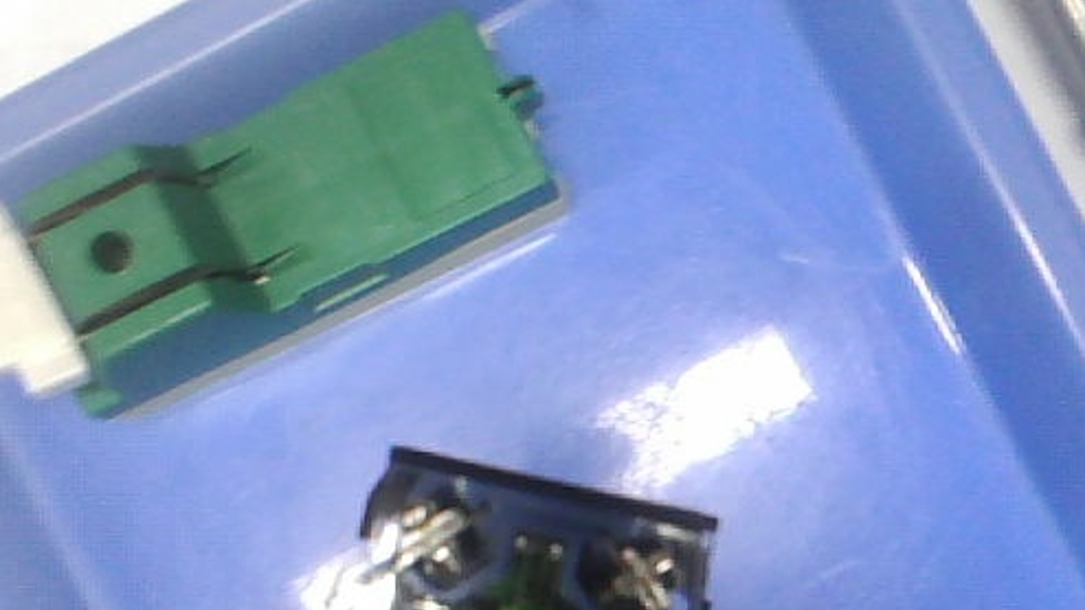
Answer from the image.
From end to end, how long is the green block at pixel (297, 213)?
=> 10.4 centimetres.
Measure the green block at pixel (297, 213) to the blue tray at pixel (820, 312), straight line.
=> 12.1 centimetres.
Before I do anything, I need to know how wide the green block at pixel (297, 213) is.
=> 4.6 centimetres.
